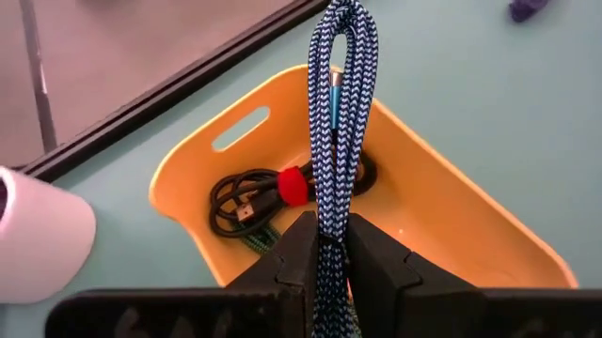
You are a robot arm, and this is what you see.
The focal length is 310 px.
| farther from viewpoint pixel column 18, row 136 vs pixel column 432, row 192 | pixel column 18, row 136 |
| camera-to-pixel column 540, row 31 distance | 27 centimetres |
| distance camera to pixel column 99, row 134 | 32 centimetres |
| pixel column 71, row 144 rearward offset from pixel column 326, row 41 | 21 centimetres |
